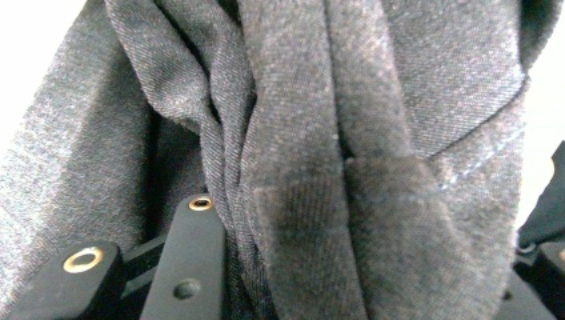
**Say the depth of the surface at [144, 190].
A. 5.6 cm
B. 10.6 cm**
B.

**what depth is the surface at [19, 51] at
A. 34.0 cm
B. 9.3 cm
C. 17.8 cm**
C.

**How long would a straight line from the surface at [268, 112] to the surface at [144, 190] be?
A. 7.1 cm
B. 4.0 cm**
A.

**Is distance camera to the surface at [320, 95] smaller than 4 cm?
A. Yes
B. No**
B.

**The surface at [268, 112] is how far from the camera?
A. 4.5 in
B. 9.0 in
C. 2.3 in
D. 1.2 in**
C.

